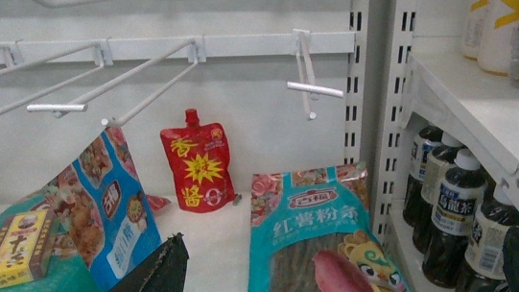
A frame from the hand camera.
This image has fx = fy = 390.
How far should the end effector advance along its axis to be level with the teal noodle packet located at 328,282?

About 23.7 cm along the axis.

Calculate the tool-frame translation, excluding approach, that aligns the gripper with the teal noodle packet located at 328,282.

You'd move 1.6 cm right and 27.1 cm down.

